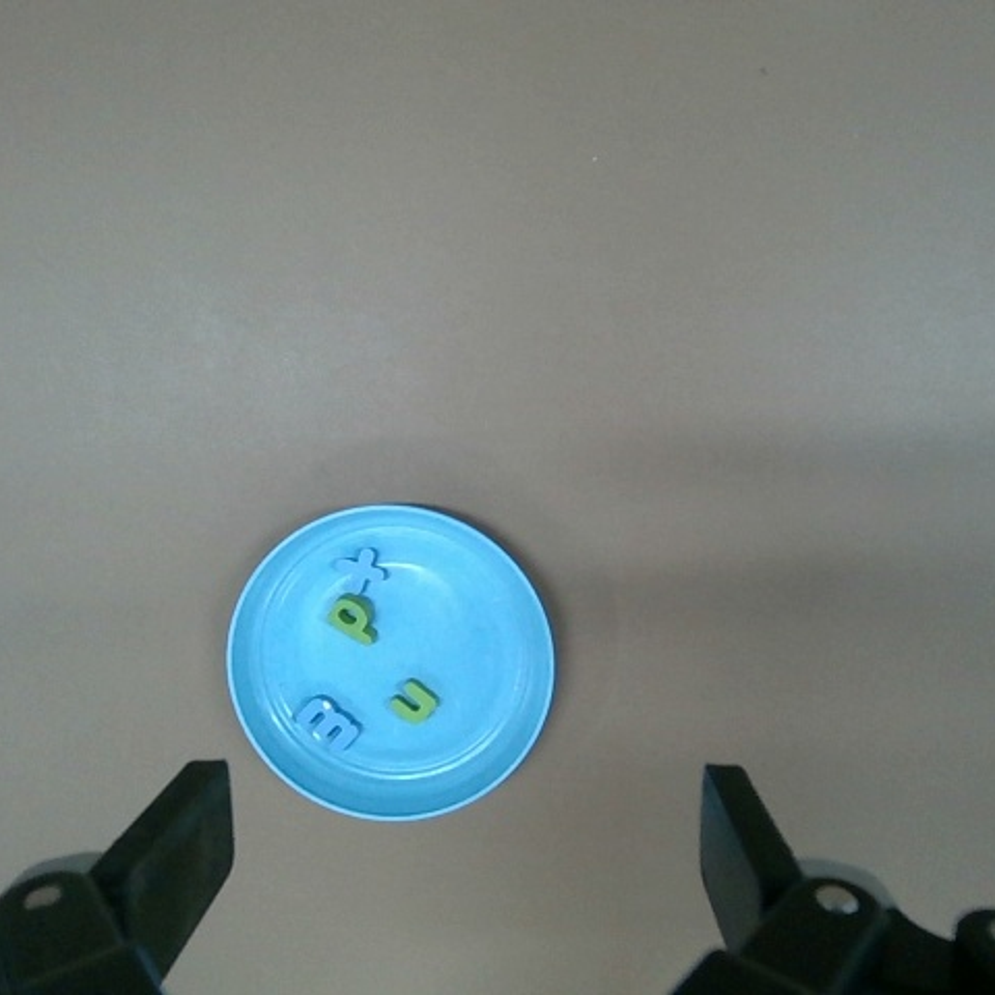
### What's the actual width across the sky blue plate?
0.197 m

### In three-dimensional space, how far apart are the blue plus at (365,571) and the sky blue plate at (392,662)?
0.062 m

